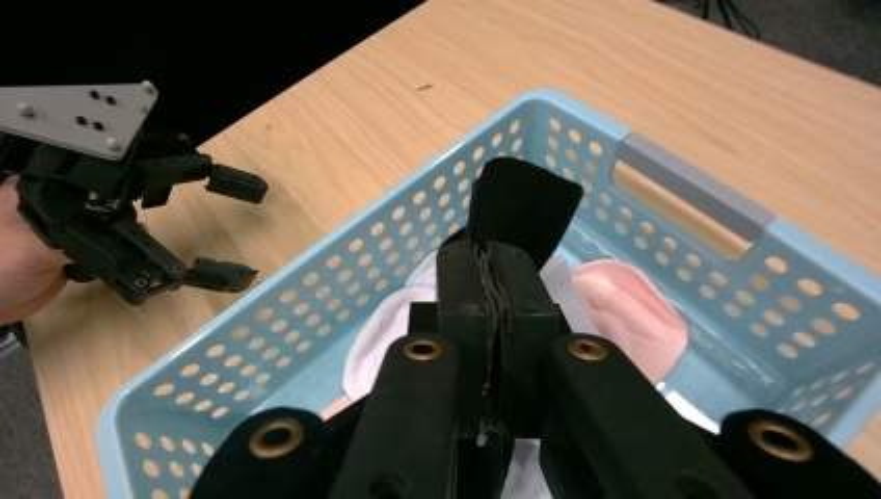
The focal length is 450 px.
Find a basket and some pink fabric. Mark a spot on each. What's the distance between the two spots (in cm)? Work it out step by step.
Basket: pixel (778, 302), depth ≈ 21.4 cm
Pink fabric: pixel (636, 319), depth ≈ 25.7 cm
Difference across the image ≈ 5.1 cm
Depth difference = 25.7 − 21.4 = 4.3 cm
Straight-line distance = √(difference across the image² + depth difference²) = √(5.1² + 4.3²) = 6.7 cm
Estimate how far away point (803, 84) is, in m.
0.342
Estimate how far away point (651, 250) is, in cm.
26.7
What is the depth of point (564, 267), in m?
0.254
